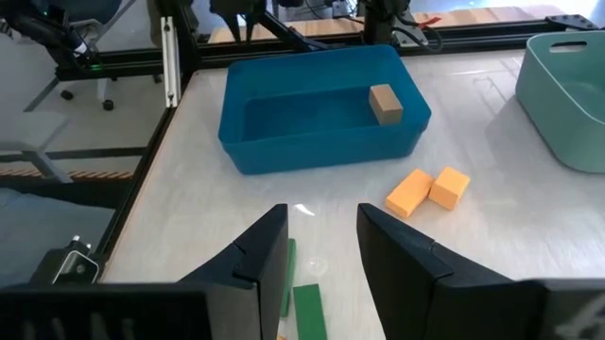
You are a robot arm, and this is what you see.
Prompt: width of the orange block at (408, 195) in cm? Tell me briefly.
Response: About 3.0 centimetres across.

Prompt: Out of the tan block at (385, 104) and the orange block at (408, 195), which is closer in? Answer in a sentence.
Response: That's the orange block.

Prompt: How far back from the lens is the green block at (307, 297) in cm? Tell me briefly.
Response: Looks like 28.2 centimetres.

